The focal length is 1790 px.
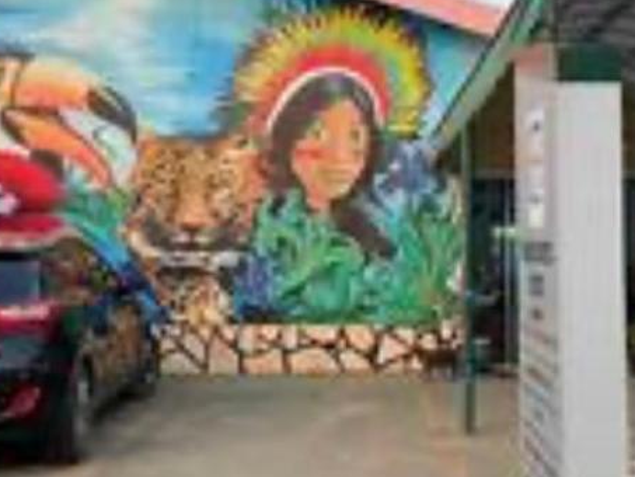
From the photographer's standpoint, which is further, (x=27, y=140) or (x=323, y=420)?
(x=27, y=140)

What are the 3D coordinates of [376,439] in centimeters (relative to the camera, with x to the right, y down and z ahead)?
(43, 148, 1319)

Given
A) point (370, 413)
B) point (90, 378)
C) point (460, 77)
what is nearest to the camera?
point (90, 378)

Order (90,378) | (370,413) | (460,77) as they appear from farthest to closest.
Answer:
(460,77) → (370,413) → (90,378)

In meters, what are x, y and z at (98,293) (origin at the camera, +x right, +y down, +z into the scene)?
(-1.63, 0.41, 13.46)

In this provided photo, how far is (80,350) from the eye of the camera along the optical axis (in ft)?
39.5

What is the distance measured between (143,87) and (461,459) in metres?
7.81

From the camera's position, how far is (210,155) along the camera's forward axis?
61.3 ft

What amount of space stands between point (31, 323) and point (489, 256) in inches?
351

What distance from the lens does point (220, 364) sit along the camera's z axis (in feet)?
61.6

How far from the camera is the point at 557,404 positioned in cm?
698

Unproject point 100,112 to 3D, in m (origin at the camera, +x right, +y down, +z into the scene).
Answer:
(-2.25, -1.30, 18.65)

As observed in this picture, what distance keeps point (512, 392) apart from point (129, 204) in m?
4.56

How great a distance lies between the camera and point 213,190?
61.3 feet

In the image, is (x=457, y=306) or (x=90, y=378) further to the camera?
(x=457, y=306)

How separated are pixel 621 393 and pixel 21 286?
18.4 ft

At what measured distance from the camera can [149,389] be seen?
1663 cm

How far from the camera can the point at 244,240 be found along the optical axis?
61.4 feet

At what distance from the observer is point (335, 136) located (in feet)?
61.4

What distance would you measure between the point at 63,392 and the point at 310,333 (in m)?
7.38

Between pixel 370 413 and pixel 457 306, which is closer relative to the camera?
pixel 370 413

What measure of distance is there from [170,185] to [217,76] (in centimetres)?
124

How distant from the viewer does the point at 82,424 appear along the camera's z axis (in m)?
11.9
